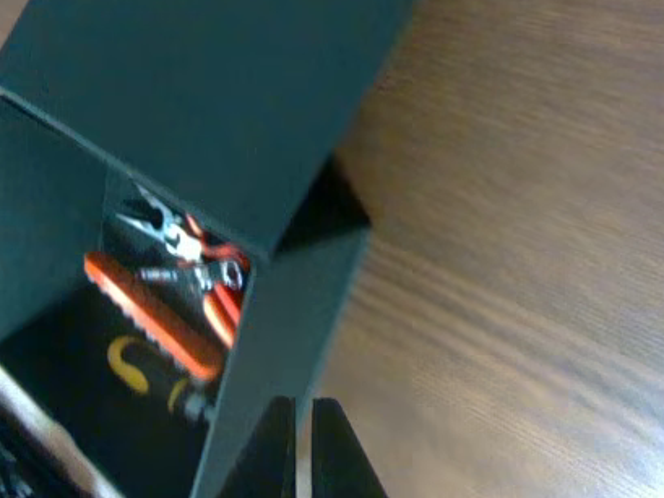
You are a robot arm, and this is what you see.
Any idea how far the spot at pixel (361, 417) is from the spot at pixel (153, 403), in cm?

About 14.3 centimetres

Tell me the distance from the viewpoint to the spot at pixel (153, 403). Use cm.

About 33.8 centimetres

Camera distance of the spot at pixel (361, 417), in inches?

About 11.1 inches

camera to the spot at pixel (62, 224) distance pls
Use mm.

About 344 millimetres

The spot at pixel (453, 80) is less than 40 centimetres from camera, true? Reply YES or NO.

YES

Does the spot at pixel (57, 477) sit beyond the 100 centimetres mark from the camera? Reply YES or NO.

NO

